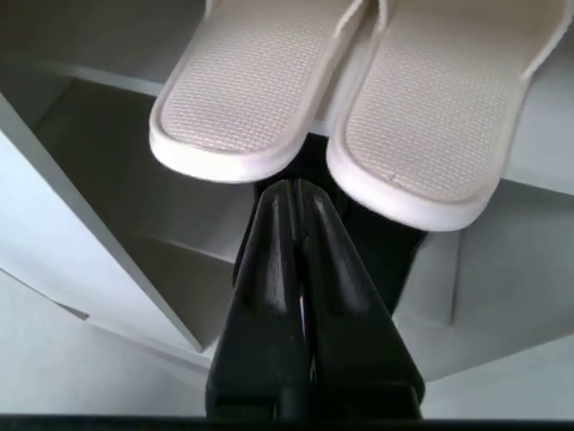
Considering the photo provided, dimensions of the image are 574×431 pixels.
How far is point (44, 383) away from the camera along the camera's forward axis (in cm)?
72.4

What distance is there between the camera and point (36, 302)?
81.0cm

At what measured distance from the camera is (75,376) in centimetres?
72.9

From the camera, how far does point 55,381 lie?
72.6 centimetres

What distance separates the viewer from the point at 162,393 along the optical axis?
2.333 feet

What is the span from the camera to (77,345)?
0.75 m

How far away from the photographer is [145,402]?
707 millimetres

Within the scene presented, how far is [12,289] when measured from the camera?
826 millimetres
